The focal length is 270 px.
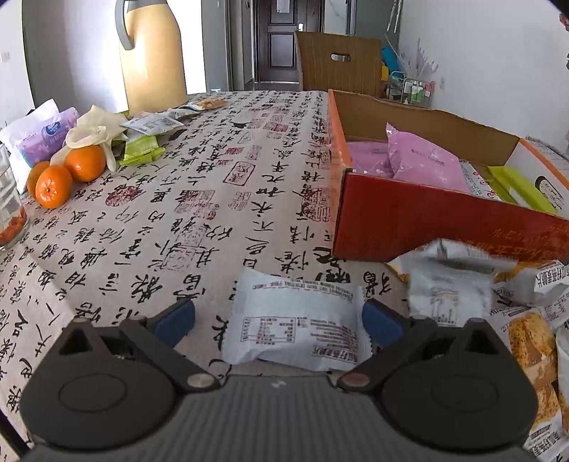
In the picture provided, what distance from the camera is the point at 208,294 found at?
0.162 meters

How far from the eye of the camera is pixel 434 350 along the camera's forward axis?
3.08 inches

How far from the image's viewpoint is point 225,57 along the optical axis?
272.3 cm

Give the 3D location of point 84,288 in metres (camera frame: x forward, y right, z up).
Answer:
(0.157, -0.152, -0.043)

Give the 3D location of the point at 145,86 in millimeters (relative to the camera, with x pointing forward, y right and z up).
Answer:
(426, -278, 294)

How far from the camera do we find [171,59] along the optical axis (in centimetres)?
42.4

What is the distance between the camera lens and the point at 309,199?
0.241 m

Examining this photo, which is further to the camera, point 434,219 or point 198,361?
point 434,219

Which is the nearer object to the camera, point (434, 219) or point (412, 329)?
point (412, 329)

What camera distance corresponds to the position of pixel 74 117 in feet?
0.961

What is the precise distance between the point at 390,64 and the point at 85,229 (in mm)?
2698

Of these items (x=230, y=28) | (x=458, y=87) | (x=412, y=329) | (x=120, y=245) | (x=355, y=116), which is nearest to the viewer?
(x=412, y=329)

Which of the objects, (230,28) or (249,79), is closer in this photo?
(230,28)

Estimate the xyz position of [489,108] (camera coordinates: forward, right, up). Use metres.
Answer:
(0.975, 1.074, 0.653)

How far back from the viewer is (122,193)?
9.85 inches

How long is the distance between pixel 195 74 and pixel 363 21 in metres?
1.841

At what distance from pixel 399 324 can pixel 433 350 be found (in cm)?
2.1

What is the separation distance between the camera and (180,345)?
0.440 ft

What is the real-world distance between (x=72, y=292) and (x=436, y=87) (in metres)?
2.203

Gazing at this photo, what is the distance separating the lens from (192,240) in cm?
19.8

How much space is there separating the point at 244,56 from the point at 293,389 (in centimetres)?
418.8

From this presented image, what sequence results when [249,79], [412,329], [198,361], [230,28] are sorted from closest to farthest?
1. [412,329]
2. [198,361]
3. [230,28]
4. [249,79]

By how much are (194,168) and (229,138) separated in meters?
0.086
